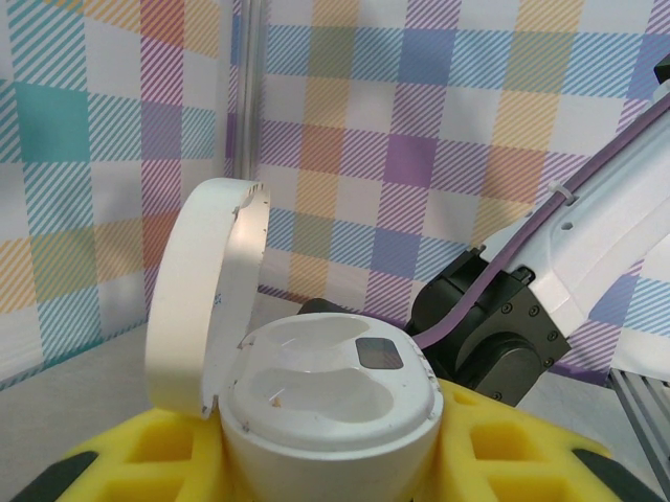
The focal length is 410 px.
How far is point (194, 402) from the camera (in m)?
0.061
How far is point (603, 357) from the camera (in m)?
0.690
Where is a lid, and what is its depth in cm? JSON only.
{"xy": [205, 288], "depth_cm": 5.2}
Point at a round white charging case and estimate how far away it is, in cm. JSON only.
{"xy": [329, 400], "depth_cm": 6.5}
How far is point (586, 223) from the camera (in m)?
0.223
